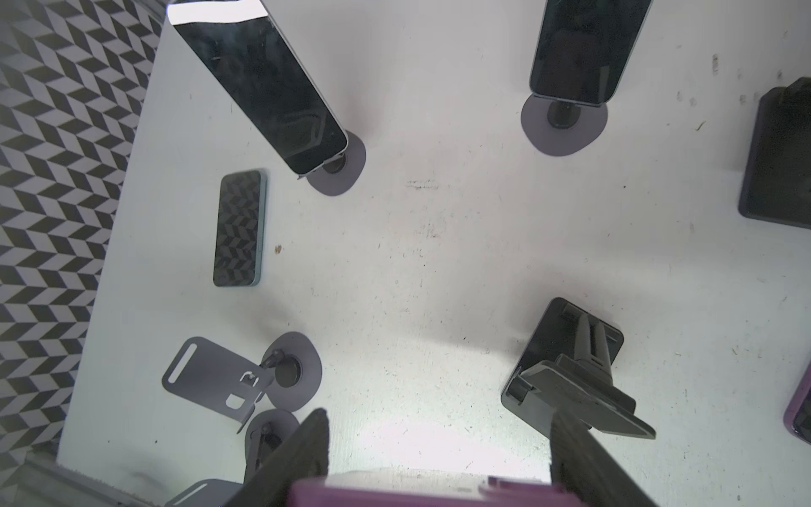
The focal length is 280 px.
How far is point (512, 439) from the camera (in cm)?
27.3
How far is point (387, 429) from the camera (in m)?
0.304
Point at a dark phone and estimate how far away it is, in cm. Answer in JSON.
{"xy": [589, 30], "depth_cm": 21.3}
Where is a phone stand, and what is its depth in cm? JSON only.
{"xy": [333, 178], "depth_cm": 36.4}
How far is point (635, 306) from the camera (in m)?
0.264
